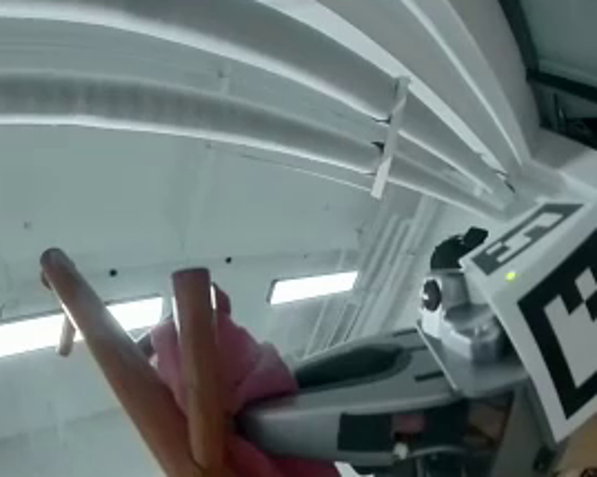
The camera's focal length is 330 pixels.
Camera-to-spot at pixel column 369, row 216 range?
around 3.7 m

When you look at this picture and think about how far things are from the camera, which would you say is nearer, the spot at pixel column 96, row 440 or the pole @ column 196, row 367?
the pole @ column 196, row 367

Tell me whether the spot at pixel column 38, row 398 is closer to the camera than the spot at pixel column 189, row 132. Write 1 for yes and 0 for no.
0

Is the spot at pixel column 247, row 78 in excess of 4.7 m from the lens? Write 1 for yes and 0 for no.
0

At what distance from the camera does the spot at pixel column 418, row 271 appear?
around 3.8 m

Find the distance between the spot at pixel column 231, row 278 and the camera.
around 2.7 m

